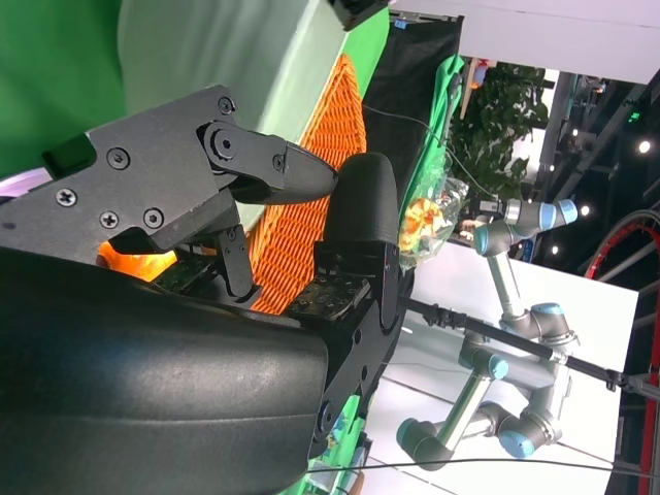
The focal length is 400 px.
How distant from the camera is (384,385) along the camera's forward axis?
6.214 feet

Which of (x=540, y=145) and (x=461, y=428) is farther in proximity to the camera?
(x=540, y=145)

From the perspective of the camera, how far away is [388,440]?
1.819 m

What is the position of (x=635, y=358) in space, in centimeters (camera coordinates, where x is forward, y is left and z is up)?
(344.4, -261.1, -97.2)

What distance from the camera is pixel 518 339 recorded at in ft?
2.806

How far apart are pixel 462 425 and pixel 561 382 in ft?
1.675

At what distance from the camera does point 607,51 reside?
2.236m

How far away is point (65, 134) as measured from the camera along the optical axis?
23.4cm

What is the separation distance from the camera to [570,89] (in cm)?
429.0

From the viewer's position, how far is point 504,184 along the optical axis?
430.2 centimetres

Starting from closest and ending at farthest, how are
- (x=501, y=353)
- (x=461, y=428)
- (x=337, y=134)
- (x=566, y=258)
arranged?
(x=337, y=134) → (x=461, y=428) → (x=501, y=353) → (x=566, y=258)

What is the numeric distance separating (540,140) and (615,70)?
239.4 cm

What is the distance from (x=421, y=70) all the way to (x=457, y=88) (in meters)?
0.145

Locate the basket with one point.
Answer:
[296, 232]

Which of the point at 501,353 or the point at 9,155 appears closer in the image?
the point at 9,155

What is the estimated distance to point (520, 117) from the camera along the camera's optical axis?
432.2 cm

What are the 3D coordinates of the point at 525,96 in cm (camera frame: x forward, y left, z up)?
(427.0, -203.9, 161.9)

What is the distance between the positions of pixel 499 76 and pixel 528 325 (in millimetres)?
3426
